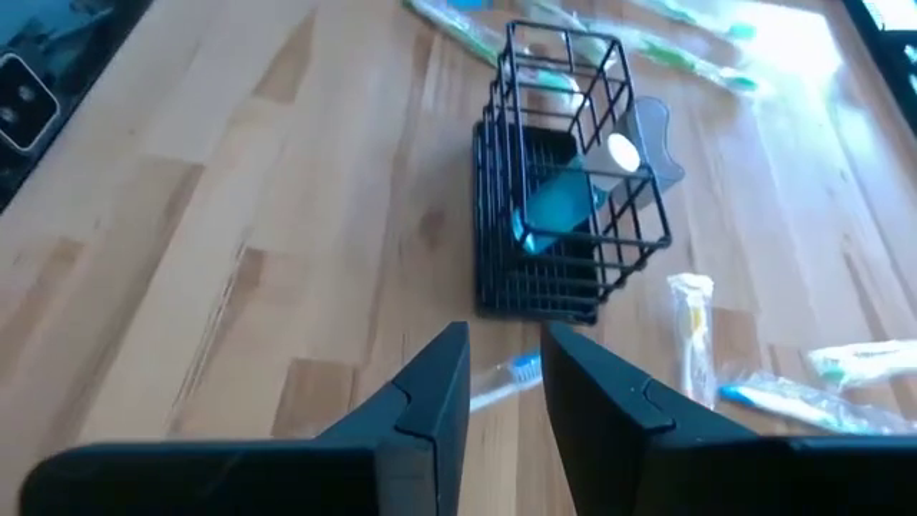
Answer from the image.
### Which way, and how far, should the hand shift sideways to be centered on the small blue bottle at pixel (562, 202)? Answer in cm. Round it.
Best guess: 4 cm to the right.

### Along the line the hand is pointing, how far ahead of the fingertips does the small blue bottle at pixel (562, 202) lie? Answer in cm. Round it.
Still 17 cm.

